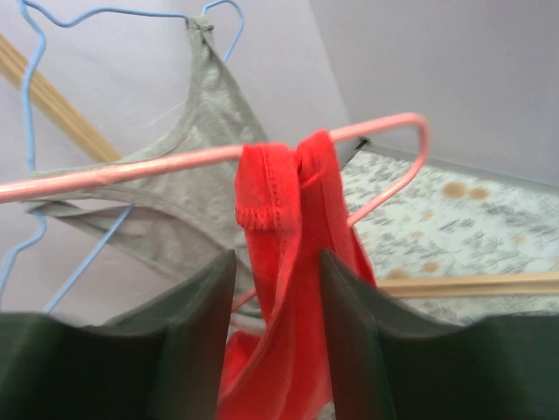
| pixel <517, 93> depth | 48.9 cm. |
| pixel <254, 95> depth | 60.9 cm. |
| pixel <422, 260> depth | 55.4 cm. |
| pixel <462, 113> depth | 57.4 cm. |
